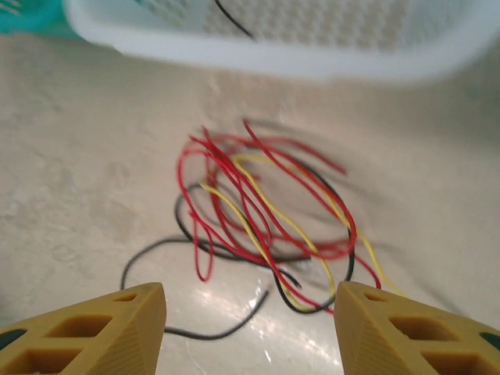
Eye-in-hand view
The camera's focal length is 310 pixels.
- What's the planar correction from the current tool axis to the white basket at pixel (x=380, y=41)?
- Right: 9.5 cm, then up: 6.6 cm
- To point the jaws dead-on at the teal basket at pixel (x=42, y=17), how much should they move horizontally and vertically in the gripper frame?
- Left: 15.7 cm, then up: 8.2 cm
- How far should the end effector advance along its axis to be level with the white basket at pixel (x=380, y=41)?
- 18.3 cm
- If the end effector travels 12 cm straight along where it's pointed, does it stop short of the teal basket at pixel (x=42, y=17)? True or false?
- True
